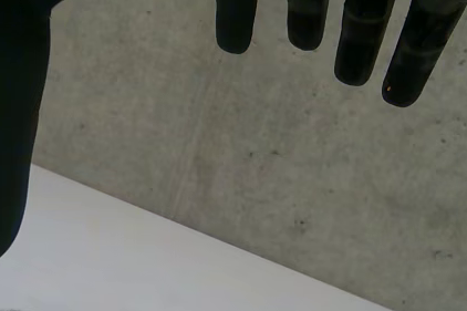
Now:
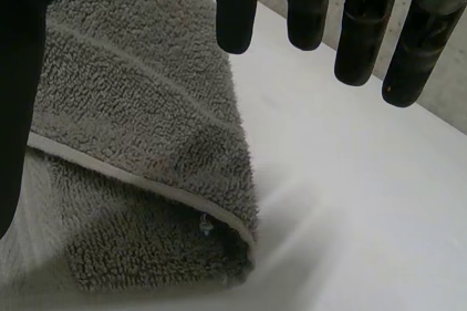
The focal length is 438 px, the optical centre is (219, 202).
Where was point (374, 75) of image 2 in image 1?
[286, 267]
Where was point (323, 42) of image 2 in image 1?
[234, 245]
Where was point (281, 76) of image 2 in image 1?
out of view
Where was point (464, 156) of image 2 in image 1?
out of view
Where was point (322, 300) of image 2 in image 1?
out of view
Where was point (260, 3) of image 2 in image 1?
[169, 220]
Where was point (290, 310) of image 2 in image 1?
out of view
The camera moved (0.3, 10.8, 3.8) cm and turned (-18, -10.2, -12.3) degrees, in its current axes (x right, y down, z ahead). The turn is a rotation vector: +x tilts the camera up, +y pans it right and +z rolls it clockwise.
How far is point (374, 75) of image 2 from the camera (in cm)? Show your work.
In image 1: (286, 267)
Lens distortion: small
Without the rotation = (286, 267) rotated by (18, 10.2, 12.3) degrees = (368, 151)
Parallax in y = 151 - 75 = 76 px
Pixels from centre = 151 - 202 = -51 px
Depth = (focal length * move down - pixels from centre * move ahead) / parallax = (438 * 10.8 - (-51) * 3.8) / 76 = (4730.4 - (-193.8)) / 76 = 4924.2 / 76 = 64.8 cm
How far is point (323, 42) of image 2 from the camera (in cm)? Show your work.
In image 1: (234, 245)
Lens distortion: small
Without the rotation = (234, 245) rotated by (18, 10.2, 12.3) degrees = (320, 117)
Parallax in y = 117 - 42 = 75 px
Pixels from centre = 117 - 202 = -85 px
Depth = (focal length * move down - pixels from centre * move ahead) / parallax = (438 * 10.8 - (-85) * 3.8) / 75 = (4730.4 - (-323)) / 75 = 5053.4 / 75 = 67.4 cm
